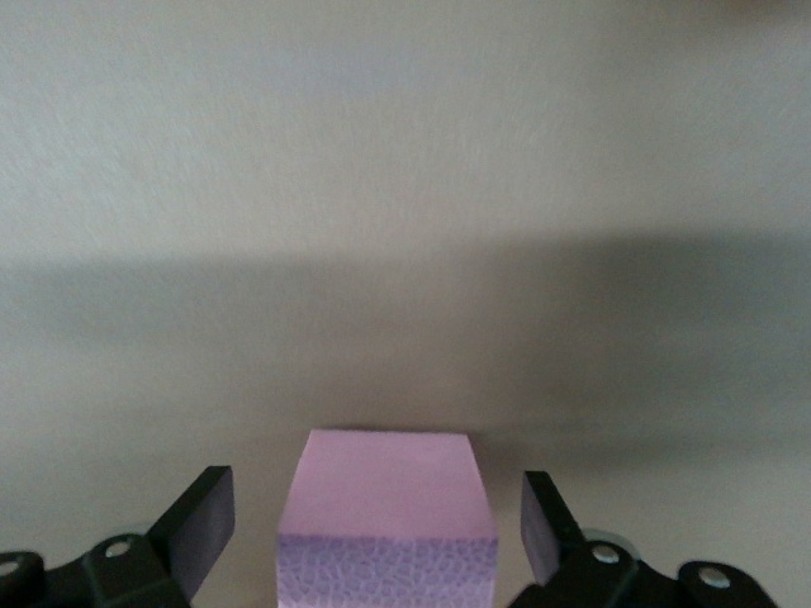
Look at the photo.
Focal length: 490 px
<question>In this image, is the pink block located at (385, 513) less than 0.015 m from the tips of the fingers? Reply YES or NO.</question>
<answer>NO.</answer>
